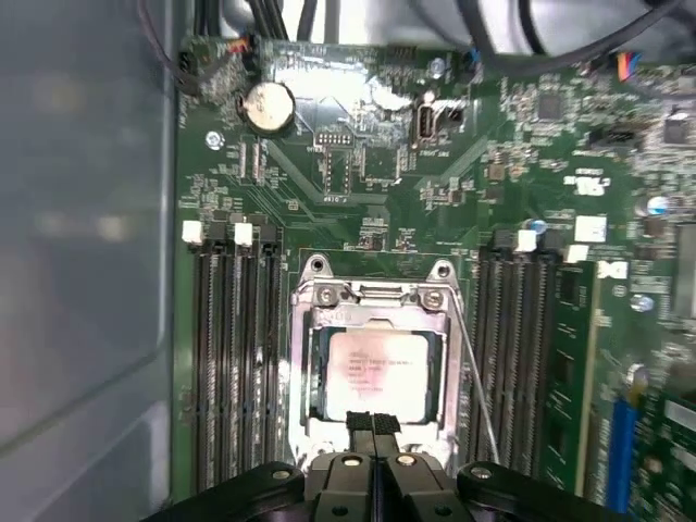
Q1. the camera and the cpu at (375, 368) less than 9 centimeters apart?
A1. no

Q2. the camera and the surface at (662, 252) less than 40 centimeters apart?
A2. yes

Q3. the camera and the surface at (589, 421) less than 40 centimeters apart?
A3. yes

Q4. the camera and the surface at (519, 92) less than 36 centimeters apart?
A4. yes

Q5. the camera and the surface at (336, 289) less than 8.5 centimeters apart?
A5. no

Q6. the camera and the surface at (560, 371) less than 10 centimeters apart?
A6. no

